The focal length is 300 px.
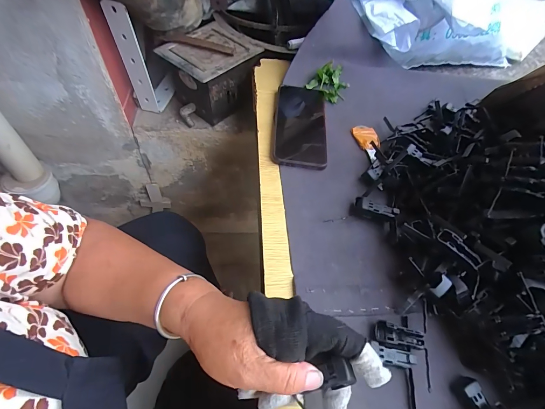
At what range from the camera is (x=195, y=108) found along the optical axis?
1.895 feet

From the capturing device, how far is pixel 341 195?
15.93 inches

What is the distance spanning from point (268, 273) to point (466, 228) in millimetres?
219

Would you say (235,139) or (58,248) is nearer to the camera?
(58,248)

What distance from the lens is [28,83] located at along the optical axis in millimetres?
471

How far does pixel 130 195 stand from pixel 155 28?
0.375 m

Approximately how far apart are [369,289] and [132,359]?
0.995 feet

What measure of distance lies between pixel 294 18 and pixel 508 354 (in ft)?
2.288

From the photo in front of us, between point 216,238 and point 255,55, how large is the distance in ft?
1.812

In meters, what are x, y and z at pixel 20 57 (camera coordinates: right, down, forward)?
(-0.364, -0.212, 0.439)

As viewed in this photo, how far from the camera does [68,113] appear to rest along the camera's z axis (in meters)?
0.523

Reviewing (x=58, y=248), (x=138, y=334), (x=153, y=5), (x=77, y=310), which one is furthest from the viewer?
(x=153, y=5)

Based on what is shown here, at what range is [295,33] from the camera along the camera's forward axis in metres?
0.535

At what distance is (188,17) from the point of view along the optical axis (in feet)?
1.660

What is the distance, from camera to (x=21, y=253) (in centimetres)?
23.8

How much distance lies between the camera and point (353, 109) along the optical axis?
0.515 meters

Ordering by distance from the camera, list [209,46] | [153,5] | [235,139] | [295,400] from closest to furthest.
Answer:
[295,400]
[153,5]
[209,46]
[235,139]

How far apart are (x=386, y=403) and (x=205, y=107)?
1.668ft

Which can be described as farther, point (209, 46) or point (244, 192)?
point (244, 192)

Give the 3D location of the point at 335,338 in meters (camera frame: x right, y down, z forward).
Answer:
(0.045, 0.097, 0.219)

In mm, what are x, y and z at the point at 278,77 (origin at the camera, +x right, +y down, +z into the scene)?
(10, -217, 518)

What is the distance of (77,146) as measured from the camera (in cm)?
58.5
